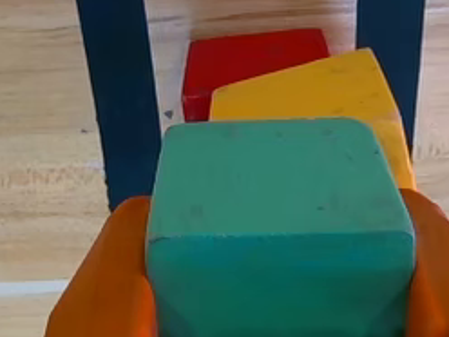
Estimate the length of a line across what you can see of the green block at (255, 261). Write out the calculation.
Actual size: about 4.1 cm
Edges: (147, 265), (413, 257)
Size in the image = sqrt((413 - 147)^2 + (265 - 257)^2) = 266 px
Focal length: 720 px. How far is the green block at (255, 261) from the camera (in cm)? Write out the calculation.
Distance = focal length * actual size / size in the image = 720 * 4.1 / 266 = 11.1 cm
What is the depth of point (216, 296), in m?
0.112
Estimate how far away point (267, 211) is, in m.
0.111
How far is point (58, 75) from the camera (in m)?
0.221
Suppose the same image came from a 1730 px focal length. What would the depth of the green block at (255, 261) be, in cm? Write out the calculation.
Distance = focal length * actual size / size in the image = 1730 * 4.1 / 266 = 26.7 cm
